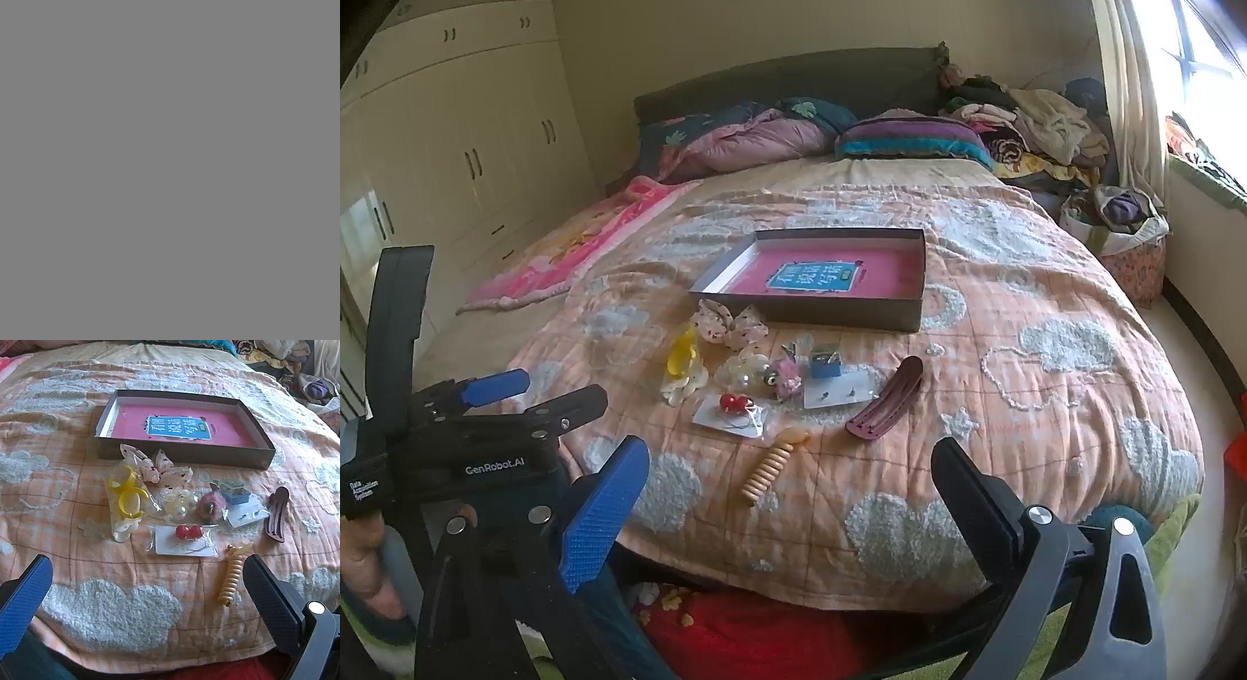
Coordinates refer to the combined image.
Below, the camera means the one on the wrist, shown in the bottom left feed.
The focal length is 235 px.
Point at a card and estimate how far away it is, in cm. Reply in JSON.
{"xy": [172, 548], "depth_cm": 26.3}
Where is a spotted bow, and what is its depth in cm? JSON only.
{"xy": [158, 469], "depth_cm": 31.8}
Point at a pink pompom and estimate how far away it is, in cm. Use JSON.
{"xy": [210, 506], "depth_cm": 28.4}
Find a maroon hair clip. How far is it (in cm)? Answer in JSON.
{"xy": [276, 514], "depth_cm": 30.3}
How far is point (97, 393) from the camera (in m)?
0.548
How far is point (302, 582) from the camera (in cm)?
24.9
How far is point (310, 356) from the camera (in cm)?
131.5
